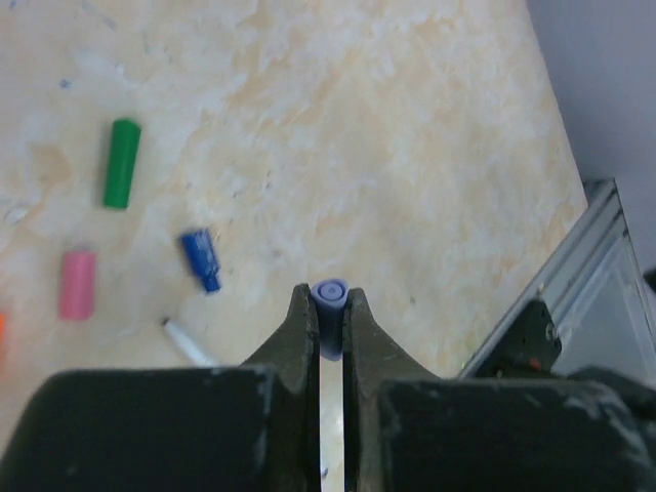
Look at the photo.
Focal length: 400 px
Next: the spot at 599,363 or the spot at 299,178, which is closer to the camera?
spot at 299,178

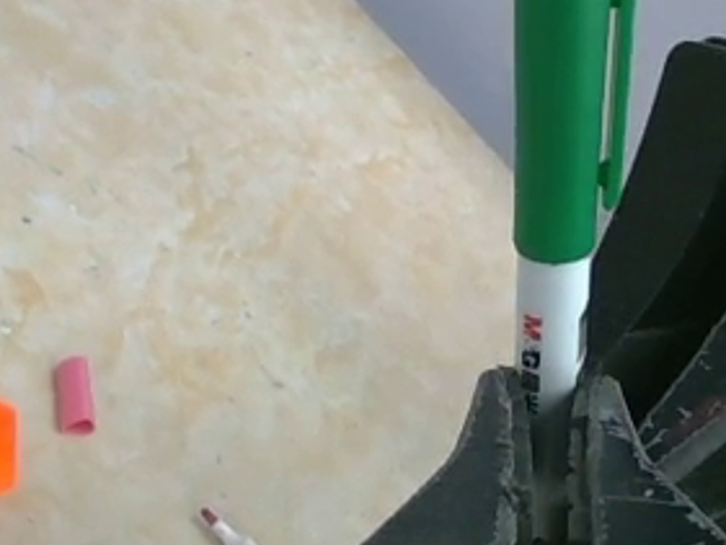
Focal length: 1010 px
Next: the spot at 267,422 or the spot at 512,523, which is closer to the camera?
spot at 512,523

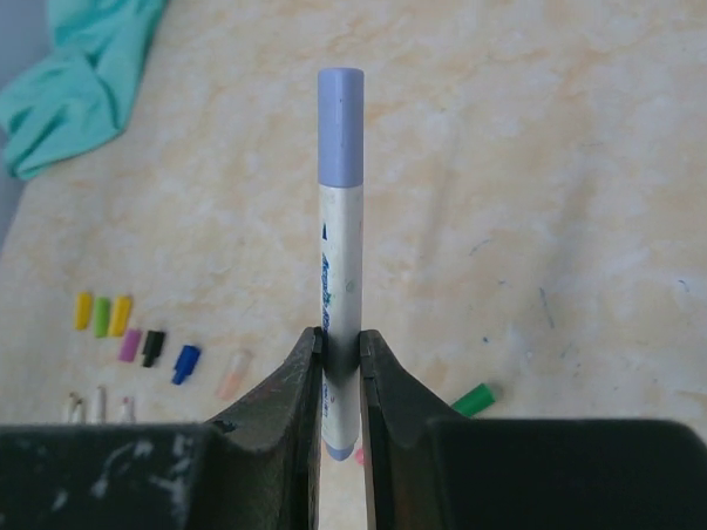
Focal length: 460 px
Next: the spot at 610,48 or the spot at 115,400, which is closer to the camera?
spot at 610,48

